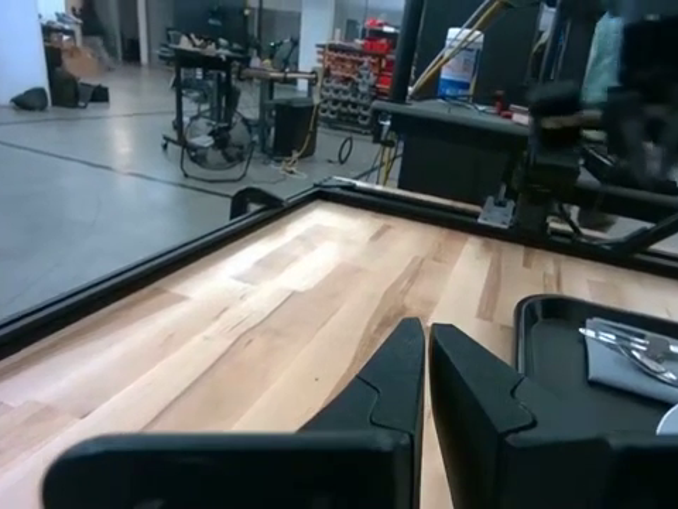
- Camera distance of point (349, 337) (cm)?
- 42.2 cm
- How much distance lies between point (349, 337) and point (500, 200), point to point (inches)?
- 20.2 in
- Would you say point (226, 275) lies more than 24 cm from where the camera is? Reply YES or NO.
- YES
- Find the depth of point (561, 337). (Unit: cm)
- 45.9 cm
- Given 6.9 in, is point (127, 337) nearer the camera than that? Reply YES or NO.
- NO
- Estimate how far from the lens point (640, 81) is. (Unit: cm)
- 30.8 cm
